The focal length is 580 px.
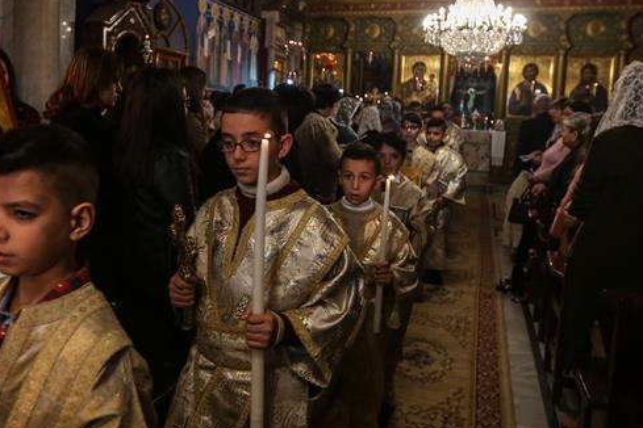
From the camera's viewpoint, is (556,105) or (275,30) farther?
(275,30)

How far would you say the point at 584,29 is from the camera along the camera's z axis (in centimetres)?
1601

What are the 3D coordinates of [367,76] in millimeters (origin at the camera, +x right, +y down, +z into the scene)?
(1331, -4201, 17489)

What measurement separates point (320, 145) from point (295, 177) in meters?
0.86

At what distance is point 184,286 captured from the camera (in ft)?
5.84

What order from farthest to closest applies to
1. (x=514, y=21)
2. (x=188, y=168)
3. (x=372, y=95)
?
1. (x=372, y=95)
2. (x=514, y=21)
3. (x=188, y=168)

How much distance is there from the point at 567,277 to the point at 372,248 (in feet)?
3.88

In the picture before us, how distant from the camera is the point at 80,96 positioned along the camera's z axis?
262 cm

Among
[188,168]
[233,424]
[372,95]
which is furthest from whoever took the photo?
[372,95]

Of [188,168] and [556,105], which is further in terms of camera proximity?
[556,105]

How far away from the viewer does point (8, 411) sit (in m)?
1.17

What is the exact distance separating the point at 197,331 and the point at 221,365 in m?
0.14

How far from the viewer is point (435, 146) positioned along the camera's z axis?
6818mm

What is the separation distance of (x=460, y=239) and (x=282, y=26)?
8443 mm

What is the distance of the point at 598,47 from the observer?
15987 millimetres

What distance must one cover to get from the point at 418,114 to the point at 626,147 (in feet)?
20.1

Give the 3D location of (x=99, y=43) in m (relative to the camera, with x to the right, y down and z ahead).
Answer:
(-2.72, -2.08, 6.56)

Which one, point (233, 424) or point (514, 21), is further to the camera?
point (514, 21)

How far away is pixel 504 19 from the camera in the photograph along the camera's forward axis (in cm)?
1214

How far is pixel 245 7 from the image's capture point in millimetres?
12535

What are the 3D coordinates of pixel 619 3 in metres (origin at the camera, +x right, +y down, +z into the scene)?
(7.56, -5.49, 15.57)

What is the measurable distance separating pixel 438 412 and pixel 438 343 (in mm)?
1134

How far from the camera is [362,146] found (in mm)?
3109
